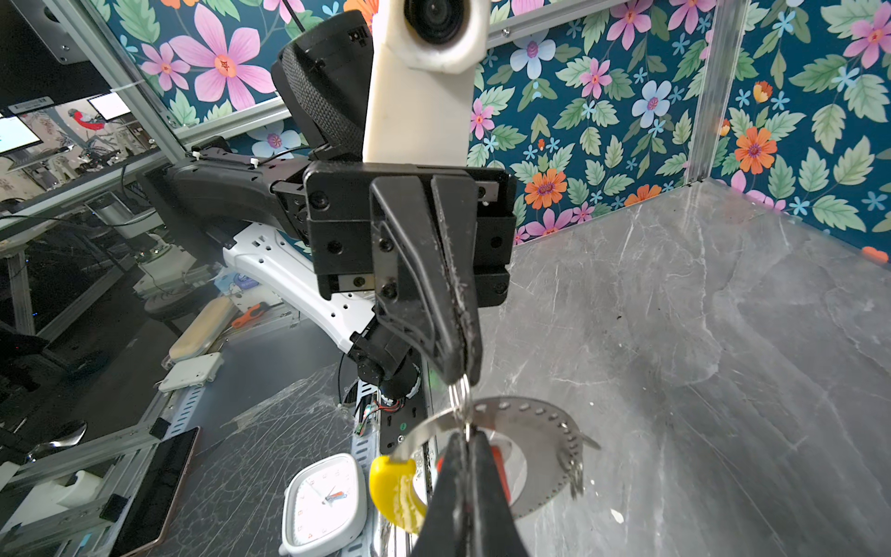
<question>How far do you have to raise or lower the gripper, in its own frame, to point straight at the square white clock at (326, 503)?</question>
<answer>12.8 in down</answer>
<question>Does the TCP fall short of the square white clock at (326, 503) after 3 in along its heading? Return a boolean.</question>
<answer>True</answer>
